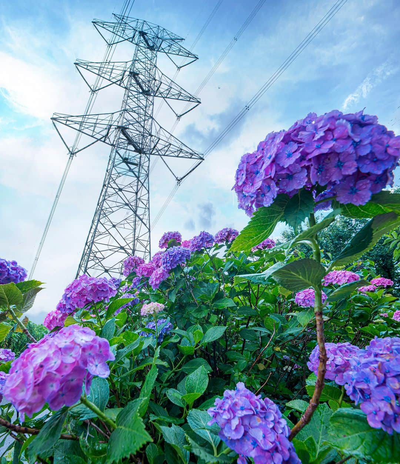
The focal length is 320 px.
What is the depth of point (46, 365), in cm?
35.4
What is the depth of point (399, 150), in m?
0.386
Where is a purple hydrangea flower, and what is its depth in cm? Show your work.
Position in the image: (57, 370)
Endpoints: (7, 399), (107, 340)
Span in pixels = √((107 - 7)² + (399 - 340)²) = 116 px
Physical span ≈ 13.2 cm
Distance from the camera = focal length × physical span / span in pixels = 320 × 13.2 / 116 = 36.4 cm
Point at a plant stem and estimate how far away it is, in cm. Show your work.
Position in the image: (322, 350)
Endpoints: (292, 439), (313, 214)
Span in pixels = √((313 - 292)² + (439 - 214)²) = 226 px
Physical span ≈ 28.5 cm
Distance from the camera = focal length × physical span / span in pixels = 320 × 28.5 / 226 = 40.4 cm
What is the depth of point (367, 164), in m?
0.394
